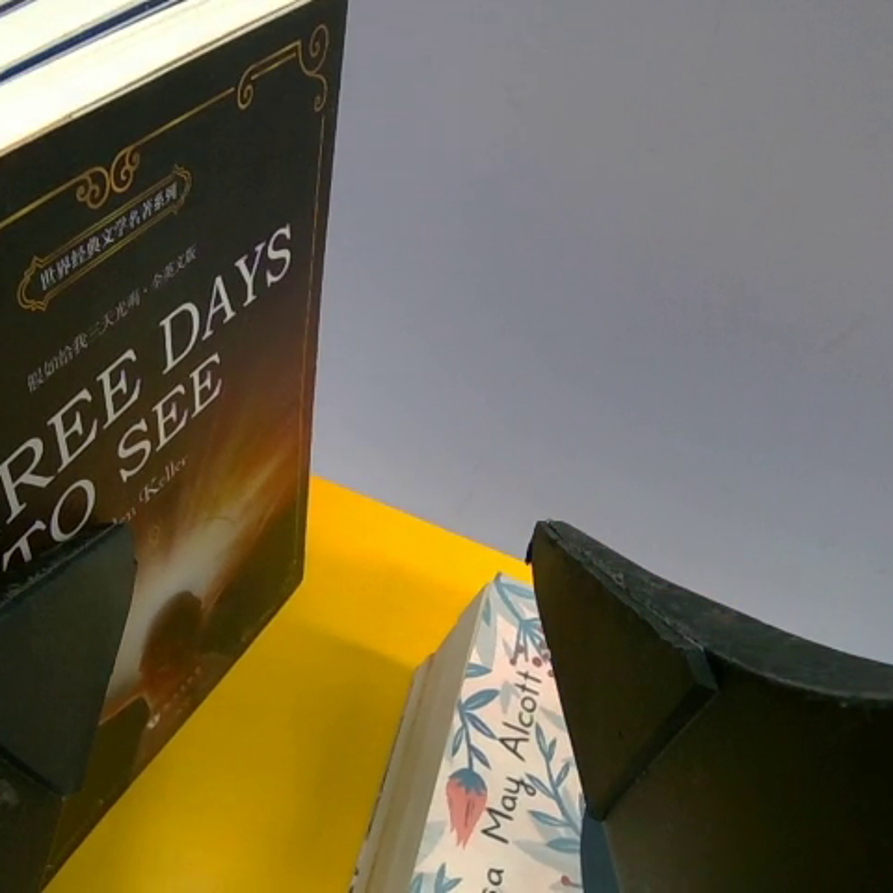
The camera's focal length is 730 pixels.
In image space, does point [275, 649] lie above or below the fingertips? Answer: In the picture, point [275, 649] is below the fingertips.
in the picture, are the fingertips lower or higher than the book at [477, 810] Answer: In the picture, the fingertips appear higher than the book at [477, 810].
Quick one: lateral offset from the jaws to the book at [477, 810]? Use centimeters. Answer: It's 3.5cm to the right.
